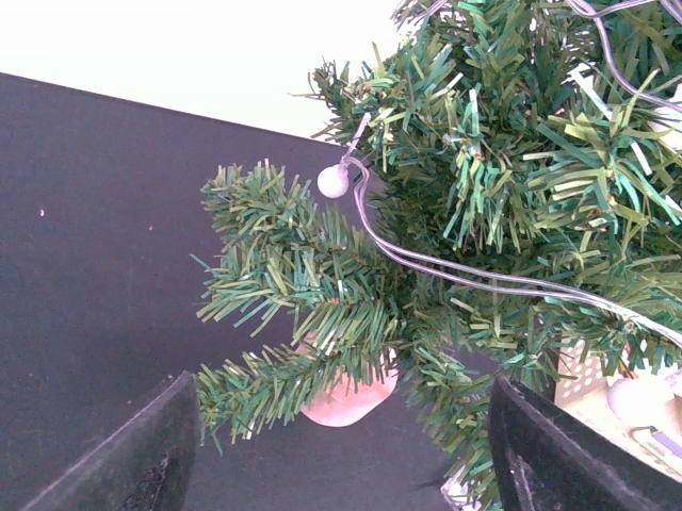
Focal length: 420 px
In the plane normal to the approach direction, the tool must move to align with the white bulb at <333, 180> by 0.7cm to the left and 1.7cm up.
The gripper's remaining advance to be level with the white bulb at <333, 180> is 12.9cm.
